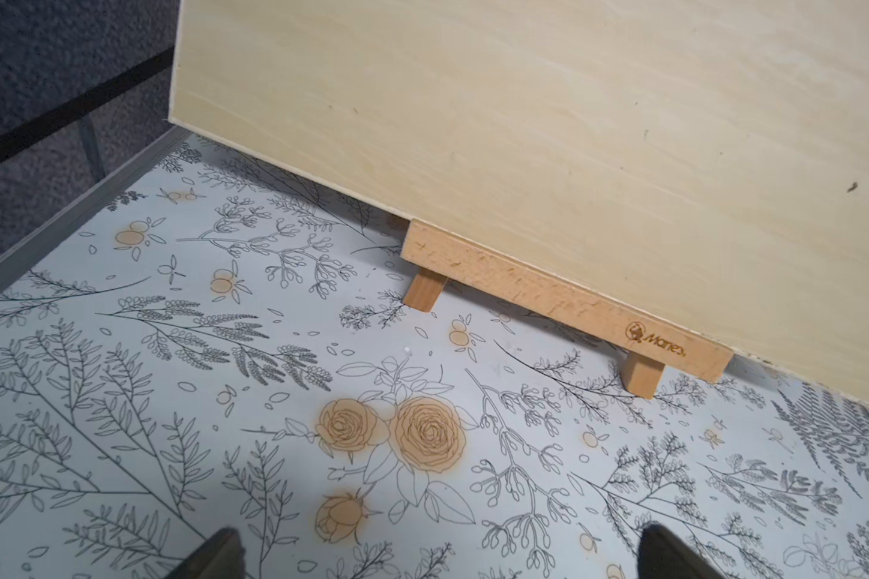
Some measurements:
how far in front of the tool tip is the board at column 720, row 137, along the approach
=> 15.5 centimeters
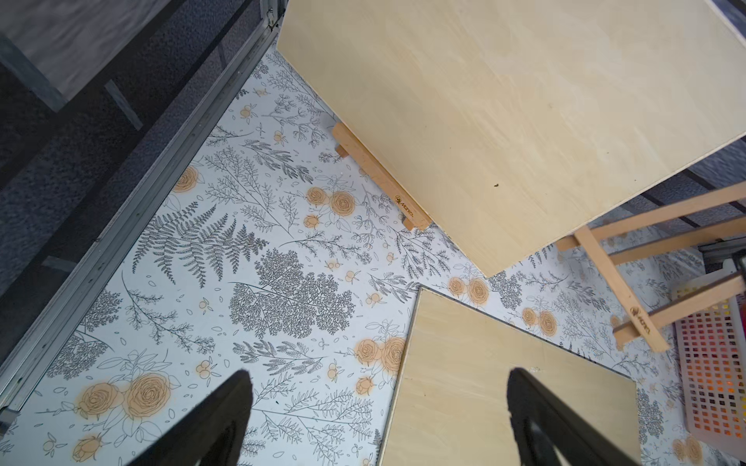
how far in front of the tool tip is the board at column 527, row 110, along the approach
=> 23.8 centimeters
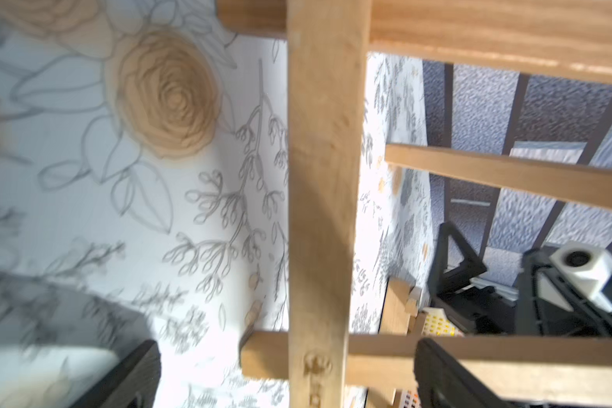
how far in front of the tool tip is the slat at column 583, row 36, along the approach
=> 2.5 centimeters
